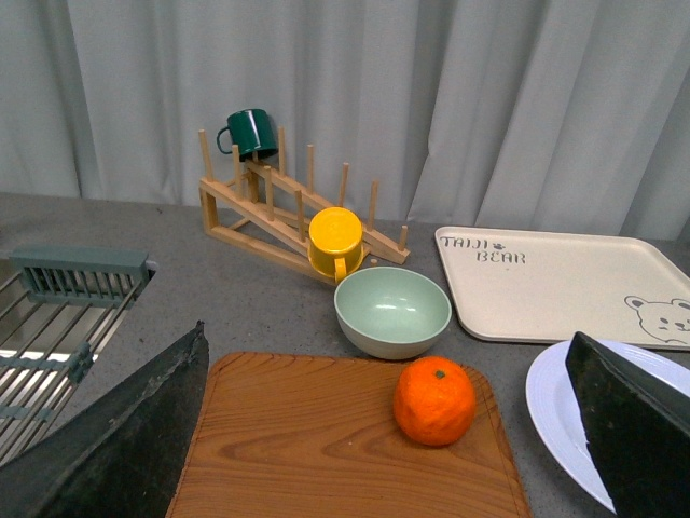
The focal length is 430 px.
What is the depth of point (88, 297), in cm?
65.7
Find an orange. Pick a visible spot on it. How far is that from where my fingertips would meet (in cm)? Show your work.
Where the fingertips would meet: pixel (388, 343), depth: about 10.2 cm
Orange: pixel (435, 401), depth: about 36.7 cm
Ahead = object depth - fingertip depth = 36.7 - 10.2 = 26.5 cm
Right of the fingertips: about 6.7 cm
Down from the fingertips: about 9.8 cm
Straight-line distance = sqrt(ahead^2 + right^2 + down^2) = sqrt(26.5^2 + 6.7^2 + 9.8^2) = 29.0 cm
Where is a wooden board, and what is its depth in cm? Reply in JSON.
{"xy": [302, 432], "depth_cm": 40.8}
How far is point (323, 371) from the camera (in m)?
0.469
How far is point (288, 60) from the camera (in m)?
0.661
